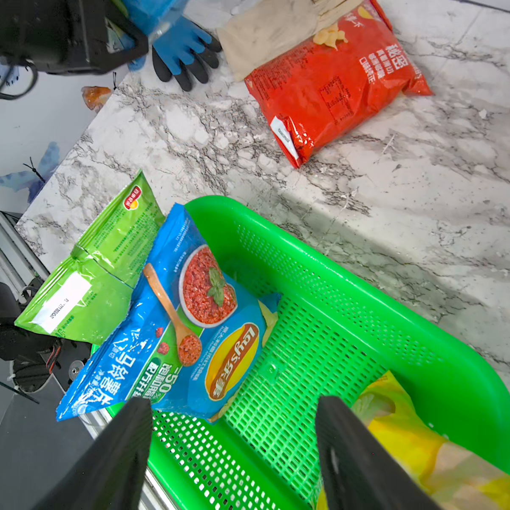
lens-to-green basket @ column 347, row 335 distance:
0.348 m
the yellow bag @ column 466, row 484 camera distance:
0.160 m
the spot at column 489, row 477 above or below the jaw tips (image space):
below
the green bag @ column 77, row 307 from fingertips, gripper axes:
0.134 m left, 0.066 m down and 0.144 m forward
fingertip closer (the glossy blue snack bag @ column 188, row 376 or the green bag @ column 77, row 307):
the glossy blue snack bag
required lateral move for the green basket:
right
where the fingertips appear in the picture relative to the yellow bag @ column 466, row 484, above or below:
above
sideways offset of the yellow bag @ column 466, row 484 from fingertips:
0.135 m right
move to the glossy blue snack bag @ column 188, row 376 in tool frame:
0.034 m left, 0.109 m down and 0.112 m forward
